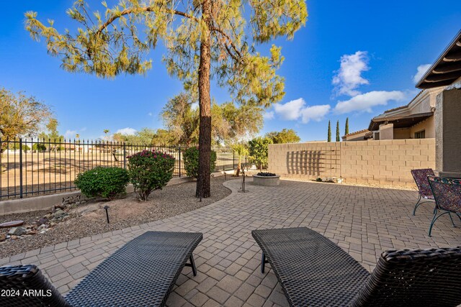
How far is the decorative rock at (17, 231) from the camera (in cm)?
365.0
